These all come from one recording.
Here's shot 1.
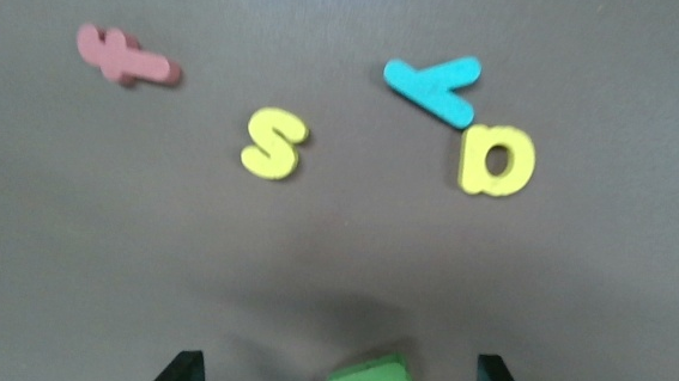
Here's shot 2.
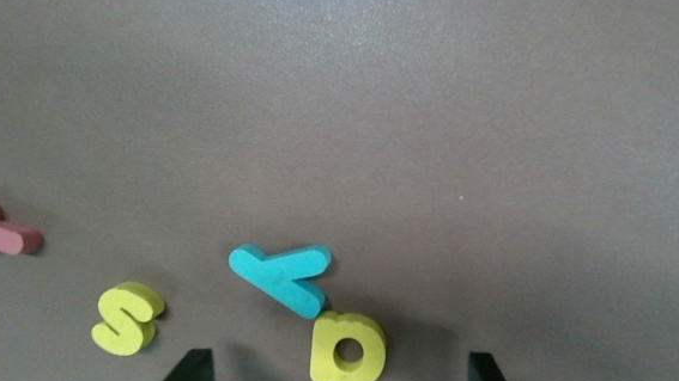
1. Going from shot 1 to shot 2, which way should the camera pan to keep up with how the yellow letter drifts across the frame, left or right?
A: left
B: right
A
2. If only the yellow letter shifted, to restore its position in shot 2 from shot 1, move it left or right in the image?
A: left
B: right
A
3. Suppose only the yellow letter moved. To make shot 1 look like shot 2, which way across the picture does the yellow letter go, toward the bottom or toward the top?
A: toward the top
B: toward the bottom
B
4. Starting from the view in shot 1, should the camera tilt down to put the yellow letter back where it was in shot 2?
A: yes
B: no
B
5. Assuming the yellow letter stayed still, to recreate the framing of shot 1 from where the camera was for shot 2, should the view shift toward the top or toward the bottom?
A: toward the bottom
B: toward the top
A
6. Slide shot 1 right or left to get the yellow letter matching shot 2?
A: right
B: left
B
